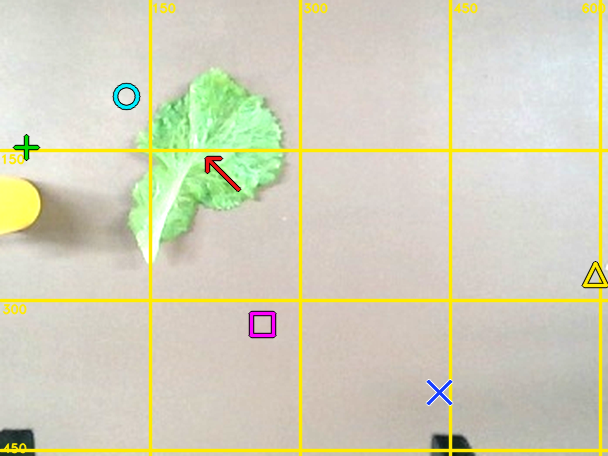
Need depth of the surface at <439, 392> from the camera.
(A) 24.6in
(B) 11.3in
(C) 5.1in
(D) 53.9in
(A)
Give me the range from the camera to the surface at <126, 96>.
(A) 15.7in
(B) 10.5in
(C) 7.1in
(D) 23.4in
(D)
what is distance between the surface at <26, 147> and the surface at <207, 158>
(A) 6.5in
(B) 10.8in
(A)
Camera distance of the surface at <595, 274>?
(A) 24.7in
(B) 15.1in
(A)
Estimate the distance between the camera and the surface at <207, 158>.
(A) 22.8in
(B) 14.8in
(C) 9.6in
(A)
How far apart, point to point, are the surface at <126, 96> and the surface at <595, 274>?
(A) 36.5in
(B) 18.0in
(B)
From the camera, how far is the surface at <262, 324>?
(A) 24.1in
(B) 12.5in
(A)
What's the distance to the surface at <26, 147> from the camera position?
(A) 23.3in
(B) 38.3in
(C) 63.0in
(A)
